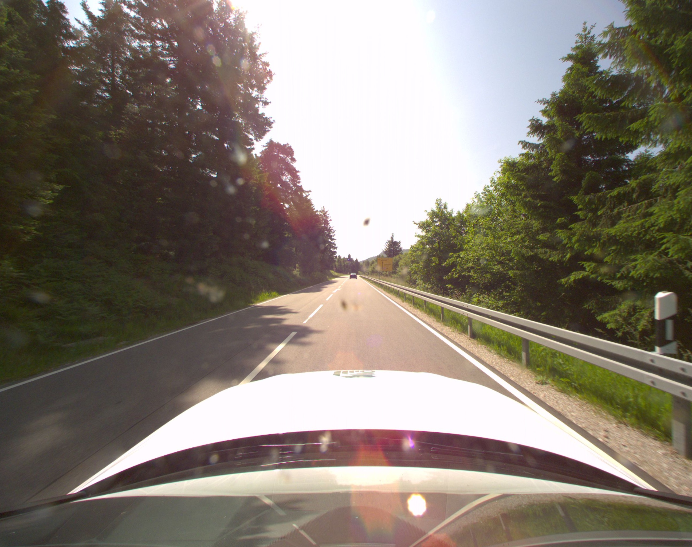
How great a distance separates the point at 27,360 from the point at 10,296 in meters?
3.68

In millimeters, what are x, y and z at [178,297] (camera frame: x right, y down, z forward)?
(-8132, 1179, 12237)

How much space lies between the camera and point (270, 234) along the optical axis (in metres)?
35.4

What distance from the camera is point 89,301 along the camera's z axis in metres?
8.09

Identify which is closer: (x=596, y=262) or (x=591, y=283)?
(x=596, y=262)

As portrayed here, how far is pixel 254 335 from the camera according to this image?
21.1 feet

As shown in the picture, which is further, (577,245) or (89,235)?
(89,235)

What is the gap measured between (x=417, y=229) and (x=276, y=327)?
22928mm

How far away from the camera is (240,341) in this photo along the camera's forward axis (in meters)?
5.90

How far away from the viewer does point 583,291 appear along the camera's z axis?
35.2 feet

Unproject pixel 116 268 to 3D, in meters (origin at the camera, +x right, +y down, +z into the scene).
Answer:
(-10.80, -0.16, 11.94)

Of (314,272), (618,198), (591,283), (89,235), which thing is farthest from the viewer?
(314,272)

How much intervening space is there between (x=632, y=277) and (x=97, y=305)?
15.1 m

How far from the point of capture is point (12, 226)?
7.44 m

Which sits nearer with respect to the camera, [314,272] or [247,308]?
[247,308]

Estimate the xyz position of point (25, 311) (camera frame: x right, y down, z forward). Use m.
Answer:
(-8.33, 1.00, 6.62)

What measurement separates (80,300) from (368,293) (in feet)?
48.2

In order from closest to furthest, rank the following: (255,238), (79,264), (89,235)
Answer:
1. (79,264)
2. (89,235)
3. (255,238)

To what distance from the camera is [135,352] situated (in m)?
5.40

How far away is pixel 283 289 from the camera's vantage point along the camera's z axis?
23.5m

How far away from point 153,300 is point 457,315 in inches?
436

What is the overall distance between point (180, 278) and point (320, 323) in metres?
10.3

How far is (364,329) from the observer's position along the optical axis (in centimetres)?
685
